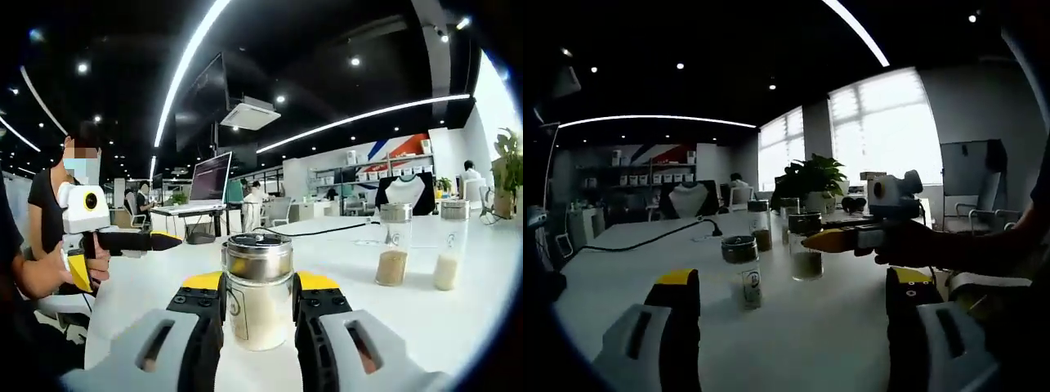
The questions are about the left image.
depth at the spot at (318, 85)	8.7 feet
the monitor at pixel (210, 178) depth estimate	2.7 feet
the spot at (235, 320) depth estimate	0.3 feet
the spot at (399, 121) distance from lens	10.9 feet
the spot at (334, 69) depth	7.0 feet
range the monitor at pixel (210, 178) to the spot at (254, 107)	8.1 feet
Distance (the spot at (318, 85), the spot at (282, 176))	12.5 feet
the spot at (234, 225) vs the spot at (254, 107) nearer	the spot at (234, 225)
